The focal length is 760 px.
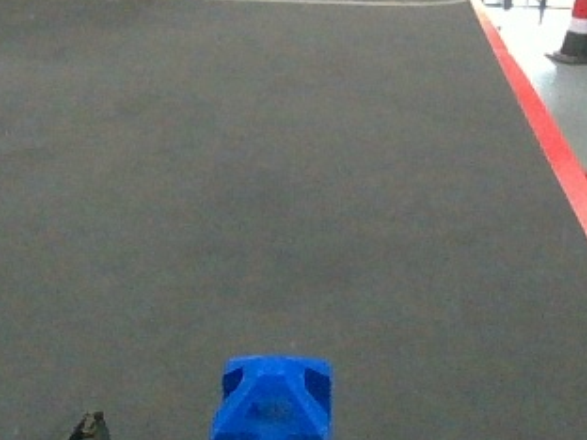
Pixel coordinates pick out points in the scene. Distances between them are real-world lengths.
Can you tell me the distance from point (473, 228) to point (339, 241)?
113mm

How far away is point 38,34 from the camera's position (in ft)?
3.749

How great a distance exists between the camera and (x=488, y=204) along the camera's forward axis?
0.651 m

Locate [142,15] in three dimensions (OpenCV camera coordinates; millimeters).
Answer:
(-245, -335, 1258)

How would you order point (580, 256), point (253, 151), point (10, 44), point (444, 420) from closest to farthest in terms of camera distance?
point (444, 420), point (580, 256), point (253, 151), point (10, 44)

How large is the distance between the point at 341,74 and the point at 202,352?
1.995ft

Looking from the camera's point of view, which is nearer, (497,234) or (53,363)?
(53,363)

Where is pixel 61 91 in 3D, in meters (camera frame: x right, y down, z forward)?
(-0.276, -0.155, 0.927)

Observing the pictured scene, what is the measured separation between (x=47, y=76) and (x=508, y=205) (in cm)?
62.0

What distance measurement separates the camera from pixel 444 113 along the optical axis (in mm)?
860

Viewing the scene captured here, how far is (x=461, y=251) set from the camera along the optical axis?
1.893 ft

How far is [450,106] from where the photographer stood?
880 mm

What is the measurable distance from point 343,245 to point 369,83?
0.419 meters

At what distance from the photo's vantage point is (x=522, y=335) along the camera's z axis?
0.473 m

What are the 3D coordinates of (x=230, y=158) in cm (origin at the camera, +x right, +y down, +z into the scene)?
(-6.0, -6.0, 74.5)

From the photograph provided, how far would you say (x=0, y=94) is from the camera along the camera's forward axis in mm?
919

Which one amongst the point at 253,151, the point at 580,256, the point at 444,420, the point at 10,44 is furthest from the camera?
the point at 10,44

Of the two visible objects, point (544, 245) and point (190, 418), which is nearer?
point (190, 418)

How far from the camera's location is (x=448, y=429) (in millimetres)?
396

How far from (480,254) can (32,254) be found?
1.108ft

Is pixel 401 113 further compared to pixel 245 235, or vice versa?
pixel 401 113

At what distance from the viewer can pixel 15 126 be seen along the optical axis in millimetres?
825

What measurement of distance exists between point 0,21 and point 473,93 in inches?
29.53
